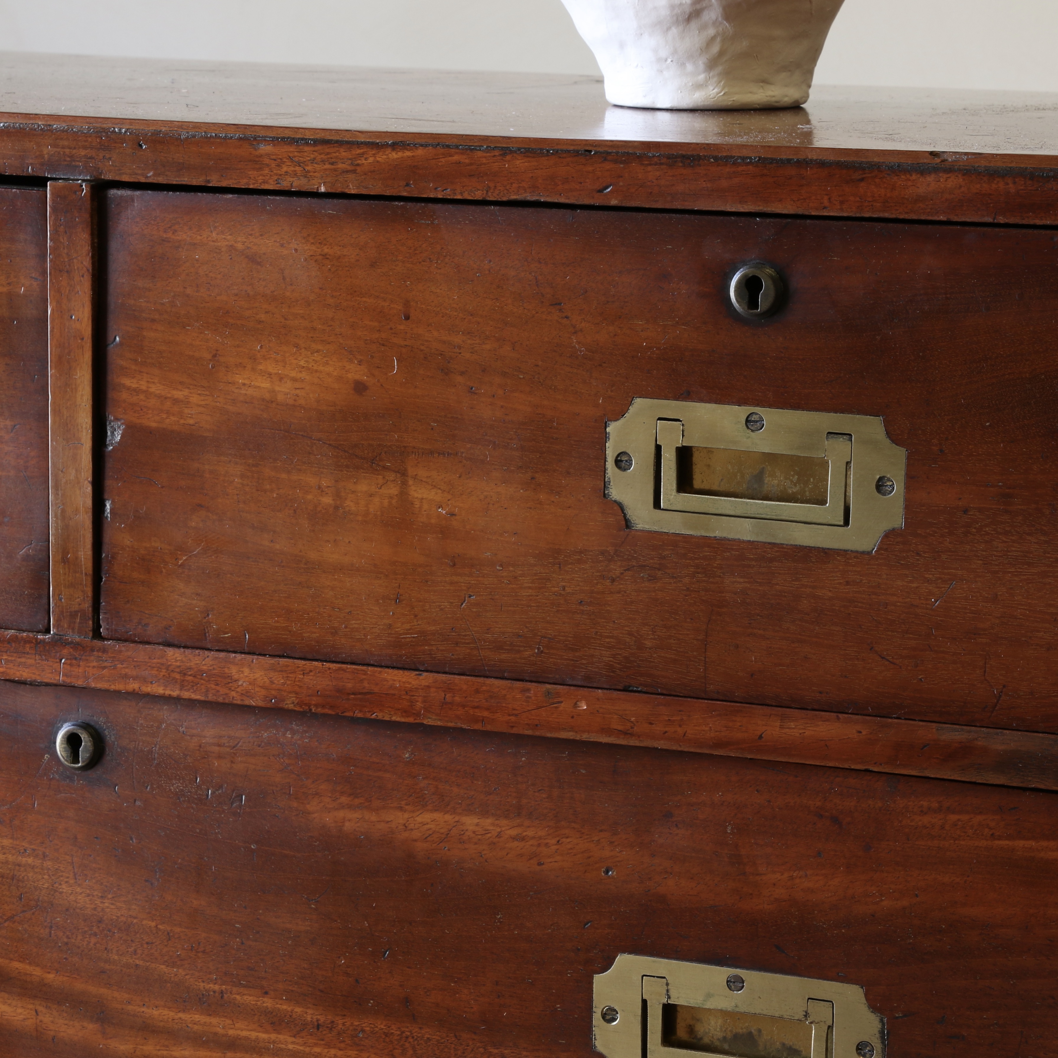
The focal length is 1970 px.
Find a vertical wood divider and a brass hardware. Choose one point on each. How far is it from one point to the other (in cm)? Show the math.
Vertical wood divider: at (70, 403), depth ≈ 68.5 cm
Brass hardware: at (755, 473), depth ≈ 64.7 cm
Offset across the image ≈ 23.6 cm
Depth offset = 68.5 − 64.7 = 3.8 cm
Straight-line distance = √(offset across the image² + depth offset²) = √(23.6² + 3.8²) = 23.9 cm
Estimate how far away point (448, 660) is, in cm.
67.9
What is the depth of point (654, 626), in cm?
65.9
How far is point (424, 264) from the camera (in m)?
0.653
